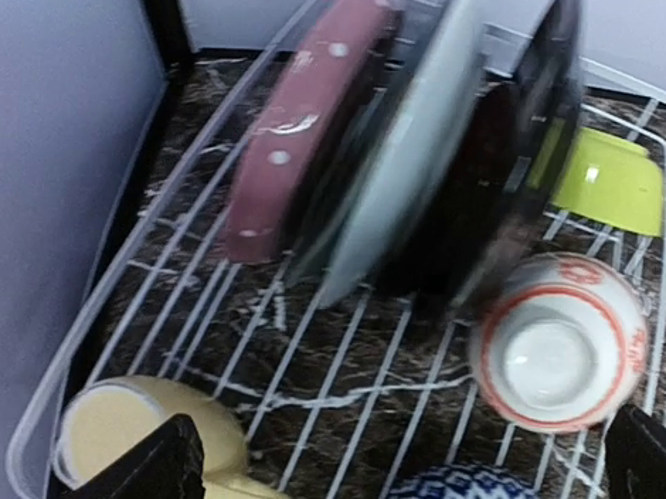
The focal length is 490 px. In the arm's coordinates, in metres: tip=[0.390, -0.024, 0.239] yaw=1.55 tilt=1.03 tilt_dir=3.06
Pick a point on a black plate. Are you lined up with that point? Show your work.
Black plate: at (527, 148)
Spot straight below the gripper: (367, 469)
Error right in the picture ≈ 0.046 m
Error up in the picture ≈ 0.098 m
Picture right, in the arm's axes = (cos(yaw), sin(yaw)) = (cos(1.55), sin(1.55)) = (0.021, 1.000)
Picture up, in the arm's axes = (-sin(yaw), cos(yaw)) = (-1.000, 0.021)
Move = error right × picture right + error up × picture up = 0.046 × (0.021, 1.000) + 0.098 × (-1.000, 0.021) = (-0.097, 0.048) m
New position = tip + move = (0.390, -0.024) + (-0.097, 0.048) = (0.293, 0.024) m
Length of the move = √((-0.097)² + 0.048²) = 0.108 m
Lined up (within 0.02 m)? 0.108 ≥ 0.02, so no
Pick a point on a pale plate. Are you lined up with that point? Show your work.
Pale plate: at (407, 148)
Spot straight below the gripper: (367, 469)
Error right in the picture ≈ 0.005 m
Error up in the picture ≈ 0.106 m
Picture right, in the arm's axes = (cos(yaw), sin(yaw)) = (cos(1.55), sin(1.55)) = (0.021, 1.000)
Picture up, in the arm's axes = (-sin(yaw), cos(yaw)) = (-1.000, 0.021)
Move = error right × picture right + error up × picture up = 0.005 × (0.021, 1.000) + 0.106 × (-1.000, 0.021) = (-0.106, 0.007) m
New position = tip + move = (0.390, -0.024) + (-0.106, 0.007) = (0.284, -0.017) m
Length of the move = √((-0.106)² + 0.007²) = 0.106 m
Lined up (within 0.02 m)? 0.106 ≥ 0.02, so no
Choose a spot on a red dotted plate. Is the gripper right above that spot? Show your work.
Red dotted plate: at (301, 121)
Spot straight below the gripper: (367, 469)
Error right in the picture ≈ -0.039 m
Error up in the picture ≈ 0.133 m
Picture right, in the arm's axes = (cos(yaw), sin(yaw)) = (cos(1.55), sin(1.55)) = (0.021, 1.000)
Picture up, in the arm's axes = (-sin(yaw), cos(yaw)) = (-1.000, 0.021)
Move = error right × picture right + error up × picture up = -0.039 × (0.021, 1.000) + 0.133 × (-1.000, 0.021) = (-0.134, -0.036) m
New position = tip + move = (0.390, -0.024) + (-0.134, -0.036) = (0.256, -0.060) m
Length of the move = √((-0.134)² + (-0.036)²) = 0.139 m
Lined up (within 0.02 m)? 0.139 ≥ 0.02, so no
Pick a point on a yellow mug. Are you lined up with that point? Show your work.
Yellow mug: at (104, 428)
Spot straight below the gripper: (367, 469)
Error right in the picture ≈ -0.119 m
Error up in the picture ≈ 0.002 m
Picture right, in the arm's axes = (cos(yaw), sin(yaw)) = (cos(1.55), sin(1.55)) = (0.021, 1.000)
Picture up, in the arm's axes = (-sin(yaw), cos(yaw)) = (-1.000, 0.021)
Move = error right × picture right + error up × picture up = -0.119 × (0.021, 1.000) + 0.002 × (-1.000, 0.021) = (-0.004, -0.119) m
New position = tip + move = (0.390, -0.024) + (-0.004, -0.119) = (0.386, -0.143) m
Length of the move = √((-0.004)² + (-0.119)²) = 0.119 m
Lined up (within 0.02 m)? 0.119 ≥ 0.02, so no
